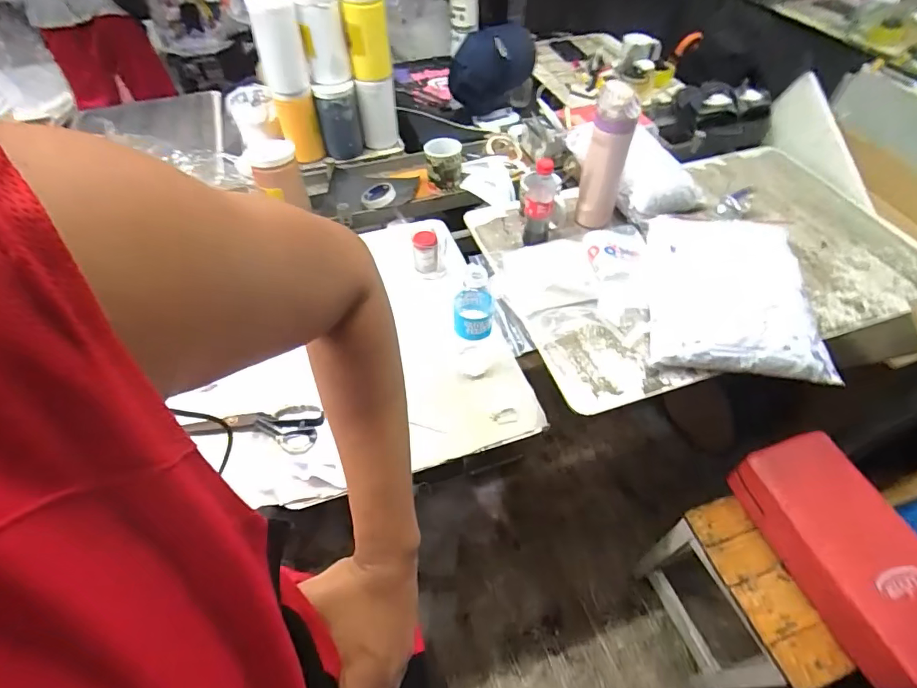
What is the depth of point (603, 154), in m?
0.897
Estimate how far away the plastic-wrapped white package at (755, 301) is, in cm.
84.2
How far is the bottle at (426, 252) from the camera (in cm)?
92.8
